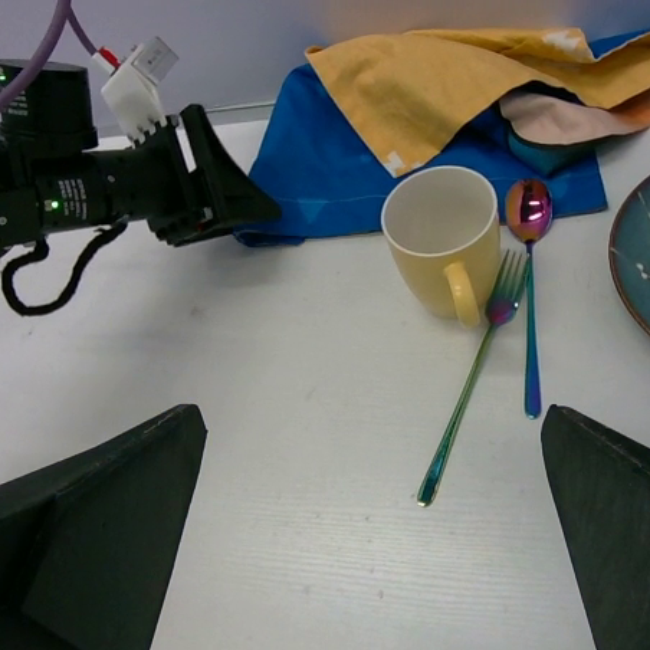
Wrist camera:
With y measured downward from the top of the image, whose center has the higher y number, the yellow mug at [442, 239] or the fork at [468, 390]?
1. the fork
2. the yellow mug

1

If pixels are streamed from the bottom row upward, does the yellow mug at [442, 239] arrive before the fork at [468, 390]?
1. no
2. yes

1

